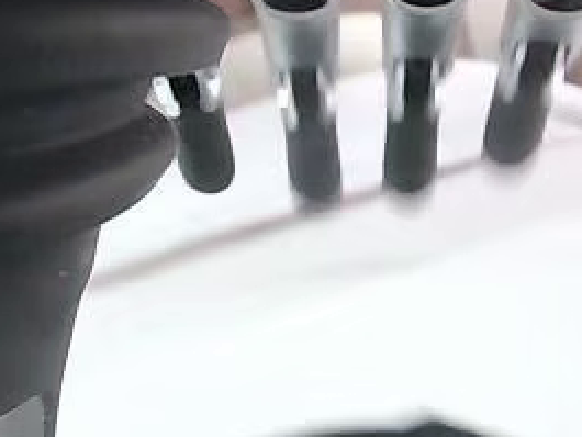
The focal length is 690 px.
**Where along the depth axis is point (376,341), counting from the camera? No need to be exact.**
17 inches

**What's the distance to point (168,38) from the camera position? No need to be exact.**
3 inches

**Is point (214,62) more in the foreground than point (323,38)? (yes/no)**
Yes

**What is the distance between the camera and point (286,225)? No need to be exact.**
26 inches

**Tell me the distance from the camera to point (310,376). No need to be exact.**
16 inches

**the depth at point (431,286)? No need to be exact.**
19 inches

